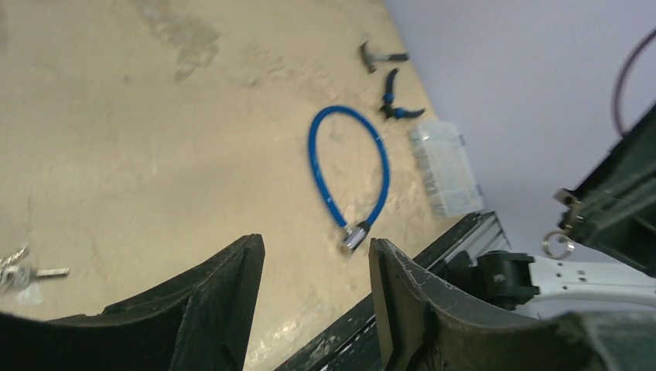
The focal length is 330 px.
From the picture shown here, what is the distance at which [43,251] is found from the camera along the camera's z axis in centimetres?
28.5

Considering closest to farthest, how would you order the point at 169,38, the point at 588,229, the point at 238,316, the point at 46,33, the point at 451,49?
the point at 238,316 → the point at 588,229 → the point at 46,33 → the point at 169,38 → the point at 451,49

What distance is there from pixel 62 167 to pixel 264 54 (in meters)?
0.315

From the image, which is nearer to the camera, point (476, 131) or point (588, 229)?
point (588, 229)

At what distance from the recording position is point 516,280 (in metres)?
0.488

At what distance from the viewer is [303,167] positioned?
1.620 ft

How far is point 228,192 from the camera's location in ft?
1.337

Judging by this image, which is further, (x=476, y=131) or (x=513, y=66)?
(x=476, y=131)

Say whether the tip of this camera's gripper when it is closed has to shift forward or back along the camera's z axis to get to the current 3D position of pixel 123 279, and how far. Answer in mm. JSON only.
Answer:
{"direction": "forward", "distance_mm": 166}

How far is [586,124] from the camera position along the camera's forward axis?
63.3 cm

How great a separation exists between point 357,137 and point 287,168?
0.171 metres

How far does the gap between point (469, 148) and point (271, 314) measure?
2.072 feet

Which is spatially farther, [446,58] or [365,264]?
[446,58]

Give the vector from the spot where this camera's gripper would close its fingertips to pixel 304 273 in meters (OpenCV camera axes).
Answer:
(-0.030, 0.088, 0.293)

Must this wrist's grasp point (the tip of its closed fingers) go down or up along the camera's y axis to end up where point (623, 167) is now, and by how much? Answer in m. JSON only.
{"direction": "up", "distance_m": 0.036}

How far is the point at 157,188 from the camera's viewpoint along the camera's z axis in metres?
0.358

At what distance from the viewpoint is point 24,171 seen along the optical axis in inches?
11.53

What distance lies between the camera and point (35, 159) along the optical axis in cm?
30.0

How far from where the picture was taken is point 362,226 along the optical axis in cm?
50.7

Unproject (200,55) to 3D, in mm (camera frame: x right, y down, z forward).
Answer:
(-177, -178, 442)

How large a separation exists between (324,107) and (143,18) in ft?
0.914

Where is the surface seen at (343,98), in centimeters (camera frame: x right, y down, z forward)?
(1.9, -16.2, 60.0)

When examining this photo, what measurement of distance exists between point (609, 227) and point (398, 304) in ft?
0.483

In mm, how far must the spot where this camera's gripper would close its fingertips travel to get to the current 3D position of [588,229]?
136

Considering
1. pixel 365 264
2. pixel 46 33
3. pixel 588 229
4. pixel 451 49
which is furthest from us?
pixel 451 49

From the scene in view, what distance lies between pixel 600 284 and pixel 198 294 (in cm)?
57.8

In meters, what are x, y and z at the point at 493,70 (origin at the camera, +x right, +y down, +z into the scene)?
(0.353, -0.258, 0.724)
